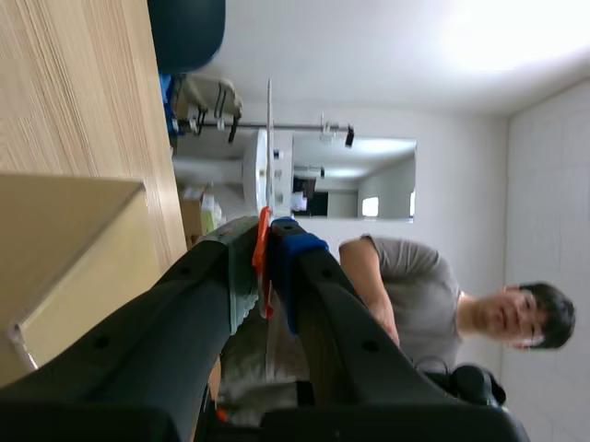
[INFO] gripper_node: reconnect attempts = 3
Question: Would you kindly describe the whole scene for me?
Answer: The photo is a sideways view from a gripper, whose dark fingers reach in from the bottom with red and blue pieces near their tips. On the left are a light wood-grain surface and a tan box-like object, and on the right a person with dark hair and a grey shirt is in a room with pale walls. Some clutter and a mirror-like panel can be seen in the background.

Question: which one closer to camera, the surface at column 24, row 356 or the surface at column 528, row 355? Reply in plain English.
Answer: The surface at column 24, row 356.

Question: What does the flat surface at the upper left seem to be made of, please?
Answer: It seems to be made of light wood, or something with a wood-grain finish.

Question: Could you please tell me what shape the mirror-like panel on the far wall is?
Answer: The panel on the far wall is rectangular.

Question: The surface at column 507, row 367 closer than 4m to the lens? Yes or no?
Answer: Yes

Question: Farther one, the grey shirt located at column 415, row 286 or the surface at column 97, row 301? Reply in plain English.
Answer: It's the grey shirt located at column 415, row 286.

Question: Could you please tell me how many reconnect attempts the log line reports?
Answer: The log line reports 3 reconnect attempts.

